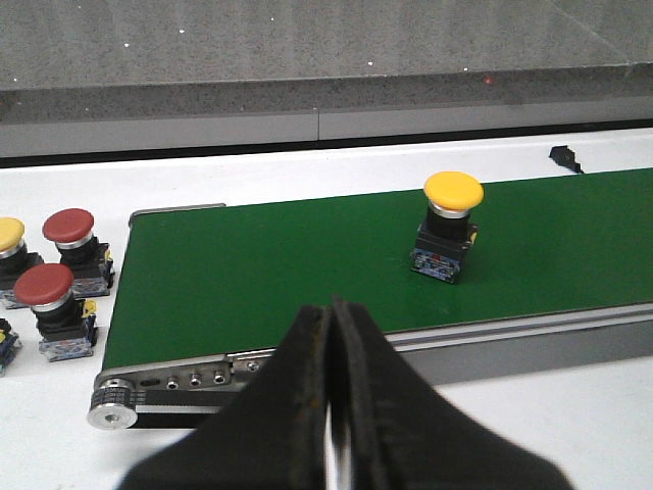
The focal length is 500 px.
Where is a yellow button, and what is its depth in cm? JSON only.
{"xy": [456, 191], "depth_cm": 32.8}
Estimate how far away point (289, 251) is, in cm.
38.9
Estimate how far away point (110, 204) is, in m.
0.535
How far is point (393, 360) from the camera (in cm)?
8.8
